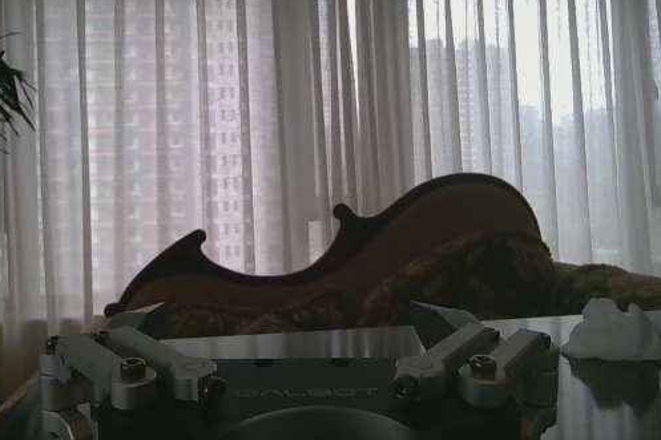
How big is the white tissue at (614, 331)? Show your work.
Physical size ≈ 6.2 cm
Edge pixels: (614, 303), (614, 360)
Size in pixels = 360 - 303 = 57 px
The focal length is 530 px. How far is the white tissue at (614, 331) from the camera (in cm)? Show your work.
Depth = focal length · physical size / size in pixels = 530 · 6.2 / 57 = 57.6 cm
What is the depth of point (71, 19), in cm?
247.0
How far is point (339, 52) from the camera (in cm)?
261.6
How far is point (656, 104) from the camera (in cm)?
278.5
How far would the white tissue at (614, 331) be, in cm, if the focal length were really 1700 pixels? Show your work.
Depth = focal length · physical size / size in pixels = 1700 · 6.2 / 57 = 184.9 cm
